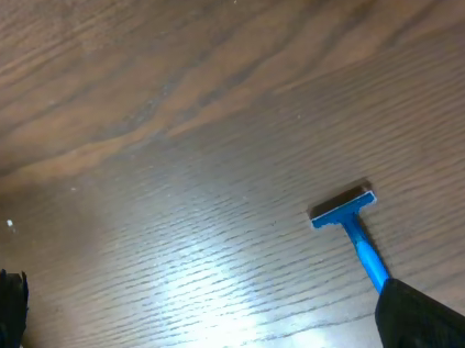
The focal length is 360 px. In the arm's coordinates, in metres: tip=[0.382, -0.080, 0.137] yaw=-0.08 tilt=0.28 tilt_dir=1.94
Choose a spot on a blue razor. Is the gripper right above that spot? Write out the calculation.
Blue razor: at (352, 234)
Spot straight below the gripper: (228, 187)
Offset right in the picture ≈ 0.078 m
Offset up in the picture ≈ -0.023 m
Picture right, in the arm's axes = (cos(yaw), sin(yaw)) = (cos(-0.08), sin(-0.08)) = (0.997, -0.080)
Picture up, in the arm's axes = (-sin(yaw), cos(yaw)) = (0.080, 0.997)
Move = offset right × picture right + offset up × picture up = 0.078 × (0.997, -0.080) + (-0.023) × (0.080, 0.997) = (0.076, -0.029) m
New position = tip + move = (0.382, -0.080) + (0.076, -0.029) = (0.458, -0.109) m
Distance to move = √(0.076² + (-0.029)²) = 0.081 m
Lined up (within 0.02 m)? 0.081 ≥ 0.02, so no
